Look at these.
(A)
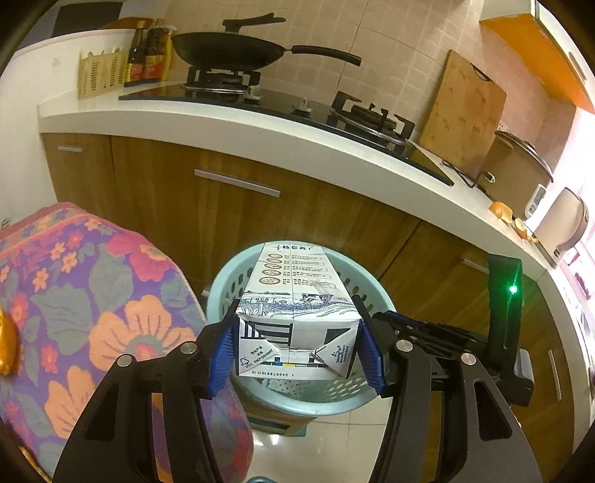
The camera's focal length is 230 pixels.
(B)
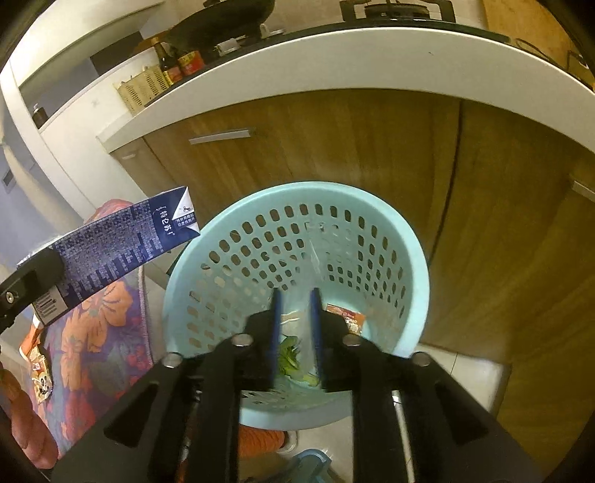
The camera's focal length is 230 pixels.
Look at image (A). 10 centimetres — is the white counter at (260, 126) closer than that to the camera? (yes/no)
No

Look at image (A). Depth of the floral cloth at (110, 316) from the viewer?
14.5 centimetres

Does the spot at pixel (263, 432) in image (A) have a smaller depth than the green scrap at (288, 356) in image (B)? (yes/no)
No

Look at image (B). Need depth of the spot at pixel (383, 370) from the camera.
5.9 centimetres

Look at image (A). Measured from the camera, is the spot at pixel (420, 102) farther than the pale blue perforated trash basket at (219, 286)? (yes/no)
Yes

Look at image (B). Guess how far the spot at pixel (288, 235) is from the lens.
33.7 centimetres

